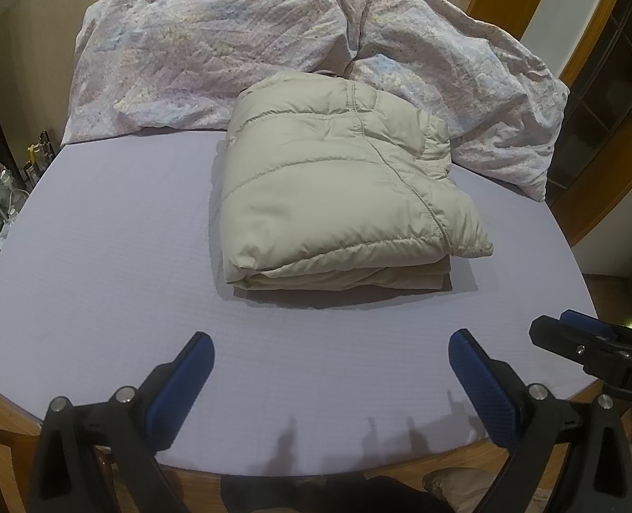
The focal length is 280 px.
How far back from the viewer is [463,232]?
0.922ft

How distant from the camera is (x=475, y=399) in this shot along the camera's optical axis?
0.082 metres

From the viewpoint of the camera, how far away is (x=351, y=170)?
0.883ft

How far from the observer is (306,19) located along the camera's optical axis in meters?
0.364

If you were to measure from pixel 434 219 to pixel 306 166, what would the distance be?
0.460ft

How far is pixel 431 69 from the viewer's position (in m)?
0.423

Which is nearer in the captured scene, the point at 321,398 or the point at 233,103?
the point at 321,398

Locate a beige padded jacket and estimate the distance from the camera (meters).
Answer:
[339,186], 0.258 meters

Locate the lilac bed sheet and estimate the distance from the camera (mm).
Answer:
(105,241), 296 mm

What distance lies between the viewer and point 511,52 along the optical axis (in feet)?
1.232

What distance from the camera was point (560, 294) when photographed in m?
0.407

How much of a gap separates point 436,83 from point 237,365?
1.875ft

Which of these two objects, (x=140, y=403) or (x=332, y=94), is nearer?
(x=140, y=403)

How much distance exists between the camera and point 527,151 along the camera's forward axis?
507 millimetres

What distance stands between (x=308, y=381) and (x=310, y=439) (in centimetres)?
6.0

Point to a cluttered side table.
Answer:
(9, 195)

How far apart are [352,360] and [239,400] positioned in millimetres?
125

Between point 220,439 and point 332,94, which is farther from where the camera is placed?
point 332,94

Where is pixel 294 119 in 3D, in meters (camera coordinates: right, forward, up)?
(-0.027, 0.302, 0.160)

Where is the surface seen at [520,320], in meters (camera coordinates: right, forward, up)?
(0.323, 0.353, -0.104)

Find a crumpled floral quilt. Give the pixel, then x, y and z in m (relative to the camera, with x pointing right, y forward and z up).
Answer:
(225, 44), at (-0.161, 0.360, 0.358)
